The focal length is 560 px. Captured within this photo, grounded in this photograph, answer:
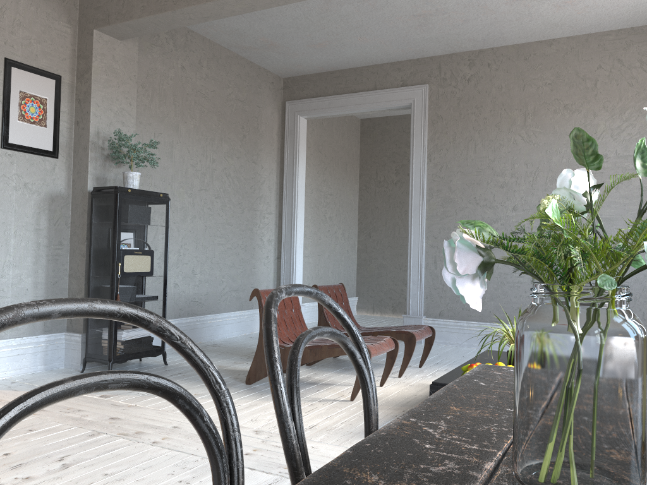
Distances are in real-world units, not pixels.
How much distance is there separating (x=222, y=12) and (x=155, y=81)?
5.12 ft

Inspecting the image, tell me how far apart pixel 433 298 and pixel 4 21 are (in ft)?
15.5

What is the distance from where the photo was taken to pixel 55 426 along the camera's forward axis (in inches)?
120

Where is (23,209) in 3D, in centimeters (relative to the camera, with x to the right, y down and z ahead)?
(-248, -25, 428)

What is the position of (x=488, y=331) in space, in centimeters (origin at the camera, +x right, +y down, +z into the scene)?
(151, 96, 603)

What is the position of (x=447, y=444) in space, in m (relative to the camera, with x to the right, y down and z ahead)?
(0.13, 0.27, 0.74)

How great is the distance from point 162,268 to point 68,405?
1495mm

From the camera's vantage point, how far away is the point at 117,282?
4309mm

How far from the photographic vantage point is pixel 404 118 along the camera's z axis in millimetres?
9116

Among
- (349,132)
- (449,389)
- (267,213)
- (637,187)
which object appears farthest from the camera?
(349,132)

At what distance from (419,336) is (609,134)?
9.54ft

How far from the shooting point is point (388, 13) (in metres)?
5.35

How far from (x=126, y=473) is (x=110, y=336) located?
6.73 ft

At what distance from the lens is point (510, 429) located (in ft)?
2.68

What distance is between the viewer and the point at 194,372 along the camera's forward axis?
4.50 m

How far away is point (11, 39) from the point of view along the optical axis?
4.18m

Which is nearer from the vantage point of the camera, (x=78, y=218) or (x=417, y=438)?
(x=417, y=438)

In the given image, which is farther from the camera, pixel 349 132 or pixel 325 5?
pixel 349 132

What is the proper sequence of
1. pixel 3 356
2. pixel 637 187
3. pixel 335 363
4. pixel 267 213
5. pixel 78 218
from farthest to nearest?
1. pixel 267 213
2. pixel 637 187
3. pixel 335 363
4. pixel 78 218
5. pixel 3 356

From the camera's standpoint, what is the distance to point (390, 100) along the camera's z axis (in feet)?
21.8

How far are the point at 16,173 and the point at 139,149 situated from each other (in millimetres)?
902

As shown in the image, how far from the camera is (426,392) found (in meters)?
4.05

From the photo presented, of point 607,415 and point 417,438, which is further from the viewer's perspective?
point 417,438
